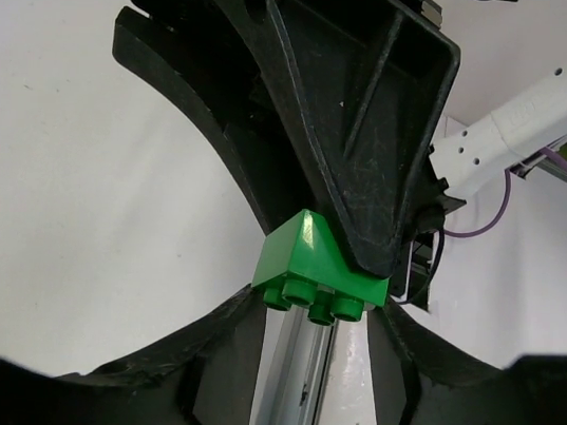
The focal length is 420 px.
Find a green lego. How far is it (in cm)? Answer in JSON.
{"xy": [303, 271], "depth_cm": 11.1}
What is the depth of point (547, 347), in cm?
63.7
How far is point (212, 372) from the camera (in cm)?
9.0
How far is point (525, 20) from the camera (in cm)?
59.9
